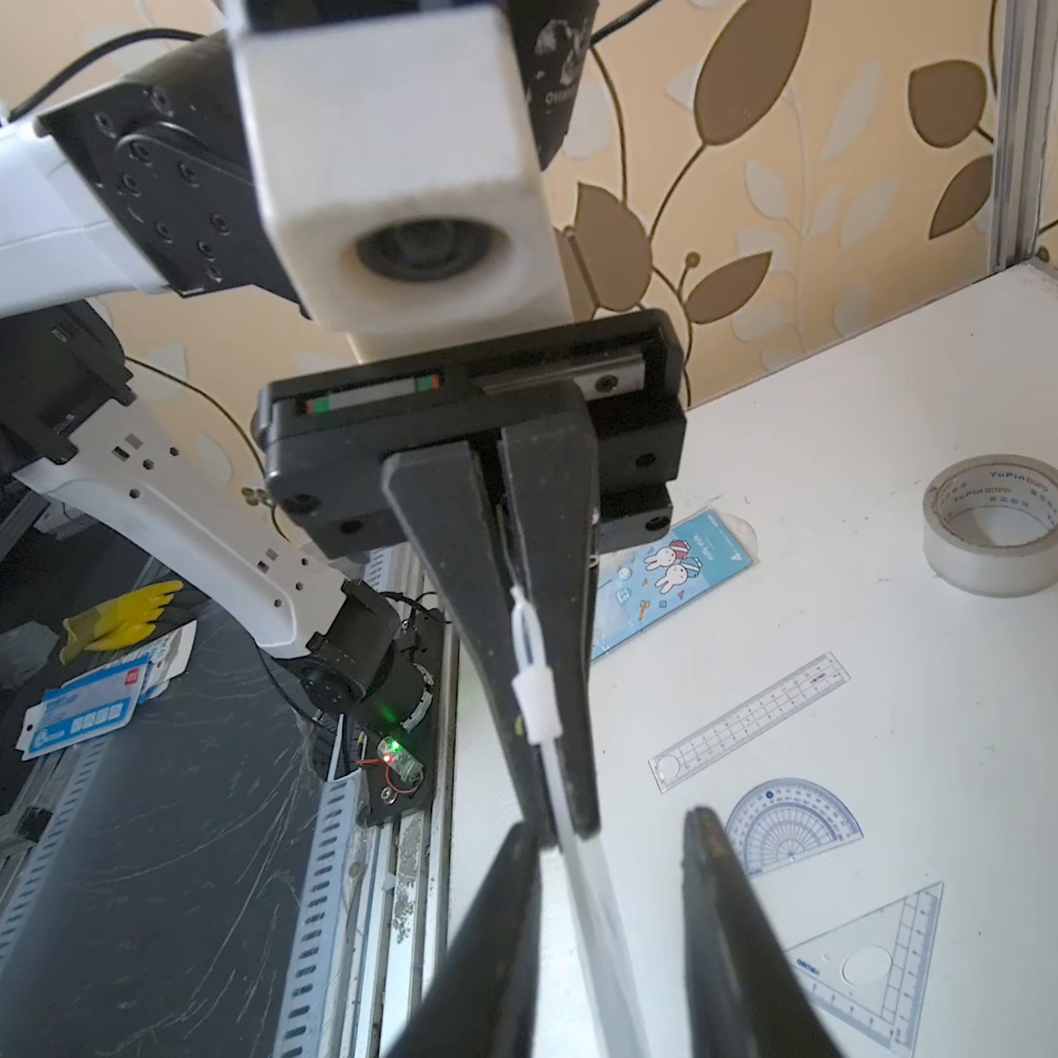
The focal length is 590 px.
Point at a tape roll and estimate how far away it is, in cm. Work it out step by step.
Position in the image: (1003, 509)
Endpoints: (1002, 454), (1002, 596)
Size in the image = 596 - 454 = 142 px
True size ≈ 10.2 cm
Depth = focal length · true size / size in the image = 590 · 10.2 / 142 = 42.4 cm
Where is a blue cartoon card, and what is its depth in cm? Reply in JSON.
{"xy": [657, 578], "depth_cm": 55.9}
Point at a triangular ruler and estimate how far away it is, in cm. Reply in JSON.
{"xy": [862, 967], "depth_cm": 32.5}
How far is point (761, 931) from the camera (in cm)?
7.1
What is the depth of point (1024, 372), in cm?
55.9
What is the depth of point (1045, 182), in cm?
63.5
